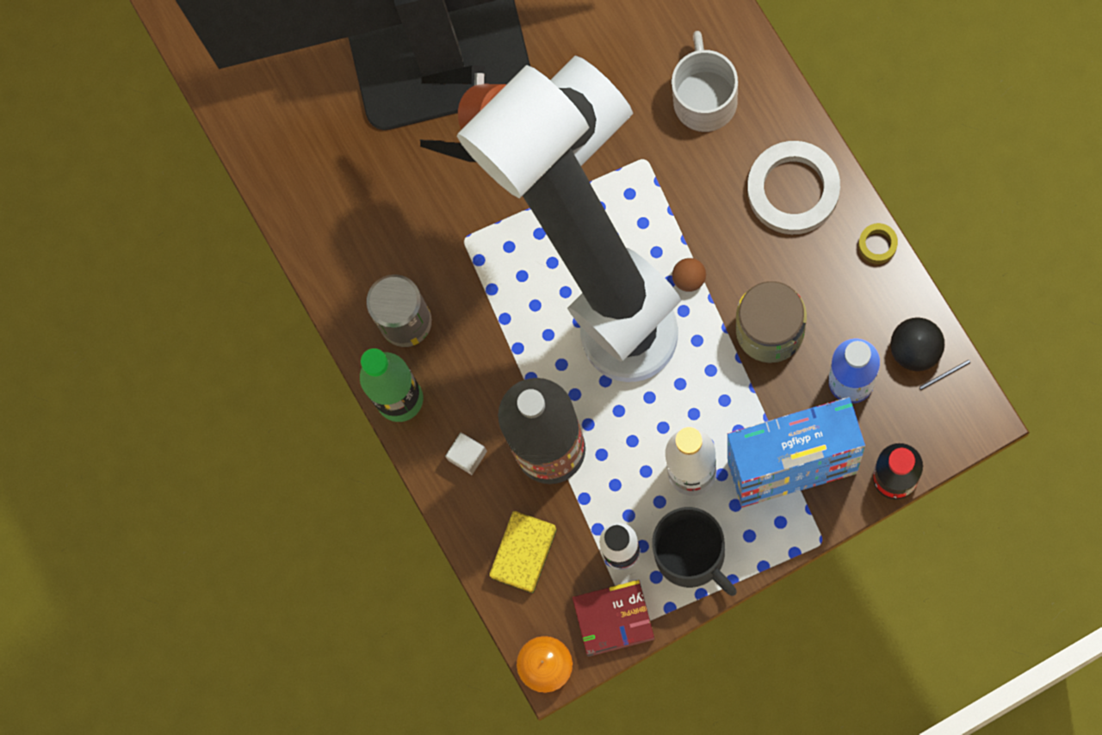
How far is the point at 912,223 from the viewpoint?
13.246ft

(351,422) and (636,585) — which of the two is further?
(351,422)

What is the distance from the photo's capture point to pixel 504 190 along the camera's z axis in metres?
3.193

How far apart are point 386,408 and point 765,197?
0.544 meters

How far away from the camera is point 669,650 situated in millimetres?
3928

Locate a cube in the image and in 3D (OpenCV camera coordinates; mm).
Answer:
[466, 453], at (-105, 107, 3092)

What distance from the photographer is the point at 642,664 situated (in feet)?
12.882

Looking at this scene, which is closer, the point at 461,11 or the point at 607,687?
the point at 461,11

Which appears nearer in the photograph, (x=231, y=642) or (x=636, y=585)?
(x=636, y=585)

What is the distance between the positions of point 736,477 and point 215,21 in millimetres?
817

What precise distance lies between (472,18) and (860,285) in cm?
60.7

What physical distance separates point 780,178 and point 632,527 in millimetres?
481

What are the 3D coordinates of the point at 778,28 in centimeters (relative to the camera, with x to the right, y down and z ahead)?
(37.4, -55.6, 411.9)

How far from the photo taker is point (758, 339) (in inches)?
119.31

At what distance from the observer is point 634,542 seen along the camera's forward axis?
117.74 inches

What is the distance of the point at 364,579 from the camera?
3985 millimetres

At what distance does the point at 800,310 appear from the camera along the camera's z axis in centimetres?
303.4

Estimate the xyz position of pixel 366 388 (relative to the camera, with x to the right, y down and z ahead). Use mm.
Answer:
(-221, 25, 3001)
